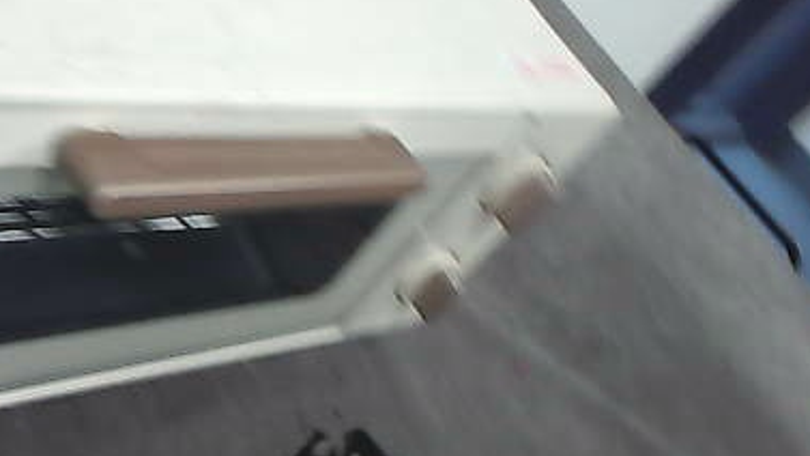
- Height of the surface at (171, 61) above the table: 20 cm
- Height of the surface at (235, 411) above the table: 0 cm
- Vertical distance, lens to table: 37 cm
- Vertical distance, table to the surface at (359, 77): 20 cm
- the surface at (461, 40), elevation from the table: 20 cm
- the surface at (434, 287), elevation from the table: 8 cm
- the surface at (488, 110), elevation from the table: 20 cm
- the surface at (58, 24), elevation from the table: 20 cm
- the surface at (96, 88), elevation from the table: 20 cm
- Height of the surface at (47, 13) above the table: 20 cm
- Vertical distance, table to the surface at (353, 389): 0 cm
